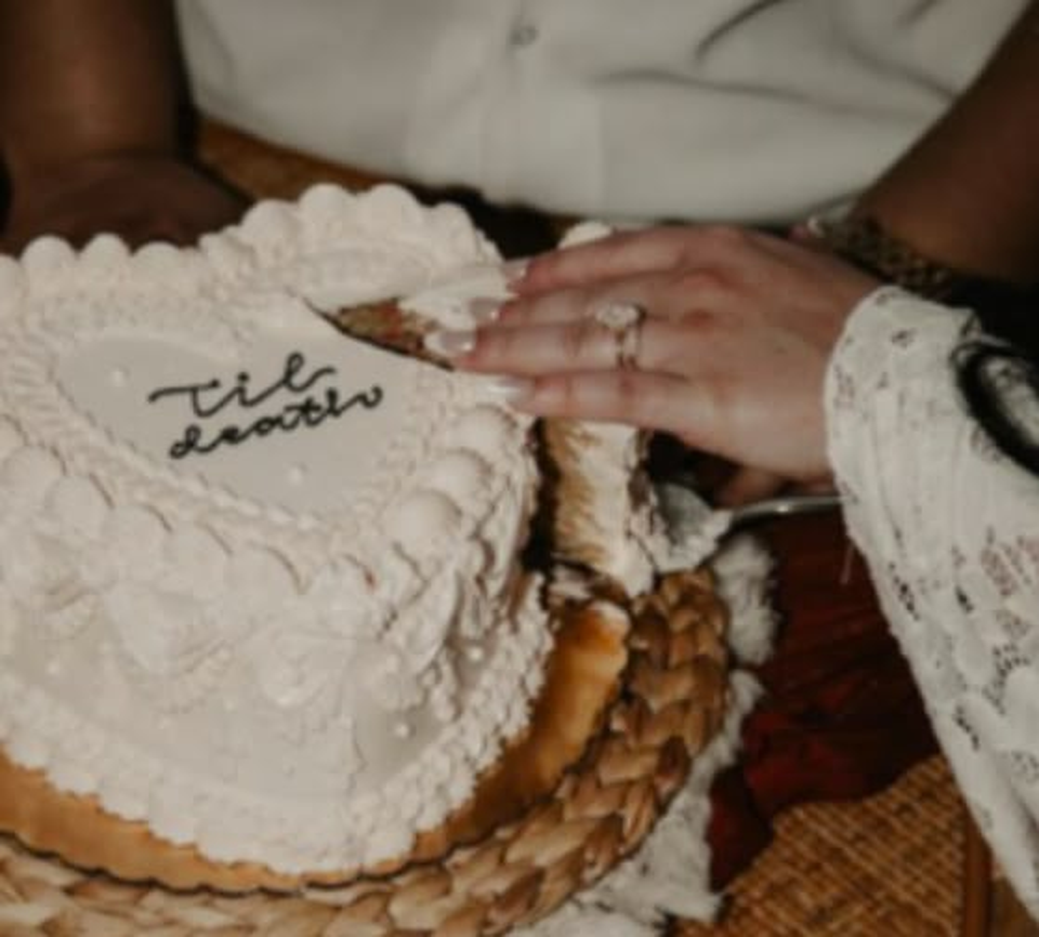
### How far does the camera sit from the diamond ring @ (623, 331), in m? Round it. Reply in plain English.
The estimated depth of the diamond ring @ (623, 331) from the camera is 0.86 metres.

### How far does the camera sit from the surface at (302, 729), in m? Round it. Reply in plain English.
The estimated depth of the surface at (302, 729) from the camera is 0.79 metres.

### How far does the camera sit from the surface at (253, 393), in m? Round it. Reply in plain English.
The estimated depth of the surface at (253, 393) from the camera is 0.82 metres.

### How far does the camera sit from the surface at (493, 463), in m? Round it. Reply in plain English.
The estimated depth of the surface at (493, 463) from the camera is 0.81 metres.

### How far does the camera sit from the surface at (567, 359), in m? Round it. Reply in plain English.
The estimated depth of the surface at (567, 359) from the camera is 0.84 metres.

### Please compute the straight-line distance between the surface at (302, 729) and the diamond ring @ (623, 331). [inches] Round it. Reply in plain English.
From the surface at (302, 729) to the diamond ring @ (623, 331) it is 8 inches.

